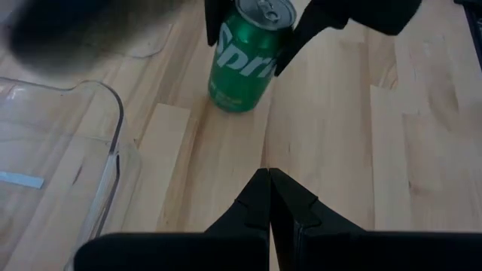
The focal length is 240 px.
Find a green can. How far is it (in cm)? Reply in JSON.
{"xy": [257, 26], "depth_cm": 19.3}
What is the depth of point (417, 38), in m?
0.406
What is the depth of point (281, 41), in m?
0.204
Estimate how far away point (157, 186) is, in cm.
25.4
